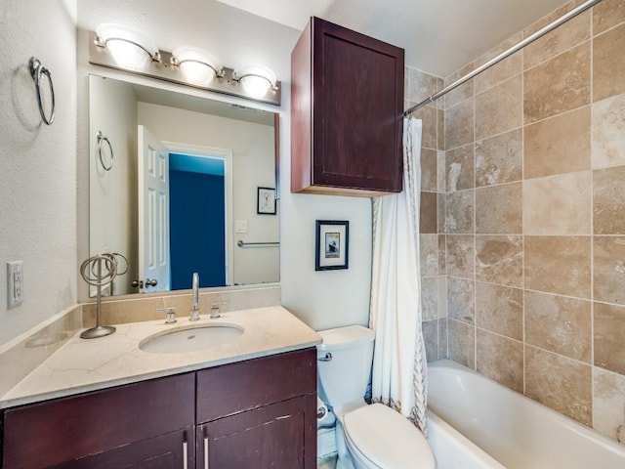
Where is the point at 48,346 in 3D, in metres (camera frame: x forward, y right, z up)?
(0.91, -0.89, -0.37)

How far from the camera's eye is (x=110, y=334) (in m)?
1.11

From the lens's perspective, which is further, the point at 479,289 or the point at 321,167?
the point at 479,289

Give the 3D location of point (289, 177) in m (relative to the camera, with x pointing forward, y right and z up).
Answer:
(1.57, -0.13, 0.33)

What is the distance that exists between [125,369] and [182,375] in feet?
0.54

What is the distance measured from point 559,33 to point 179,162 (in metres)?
2.05

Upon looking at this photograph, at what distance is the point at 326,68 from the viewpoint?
129 centimetres

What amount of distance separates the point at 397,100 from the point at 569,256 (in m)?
1.18

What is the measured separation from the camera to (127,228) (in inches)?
50.1

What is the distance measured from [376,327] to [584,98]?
1.57m

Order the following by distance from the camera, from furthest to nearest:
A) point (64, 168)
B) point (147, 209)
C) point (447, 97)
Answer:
point (447, 97) → point (147, 209) → point (64, 168)

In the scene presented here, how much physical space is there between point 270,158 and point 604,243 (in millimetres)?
1670

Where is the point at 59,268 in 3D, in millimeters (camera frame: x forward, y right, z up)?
(1041, -967, -129)

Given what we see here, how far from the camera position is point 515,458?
4.87 feet

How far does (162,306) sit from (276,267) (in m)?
0.59

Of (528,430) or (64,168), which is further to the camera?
(528,430)

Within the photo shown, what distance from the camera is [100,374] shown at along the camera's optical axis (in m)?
0.81

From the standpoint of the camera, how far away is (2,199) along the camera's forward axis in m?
0.75

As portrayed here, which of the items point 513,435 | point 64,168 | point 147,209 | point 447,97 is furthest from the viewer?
point 447,97

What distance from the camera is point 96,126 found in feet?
4.00

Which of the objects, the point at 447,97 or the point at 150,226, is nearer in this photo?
the point at 150,226

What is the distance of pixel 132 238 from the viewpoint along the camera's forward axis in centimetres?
127

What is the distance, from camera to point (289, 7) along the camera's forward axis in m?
1.43
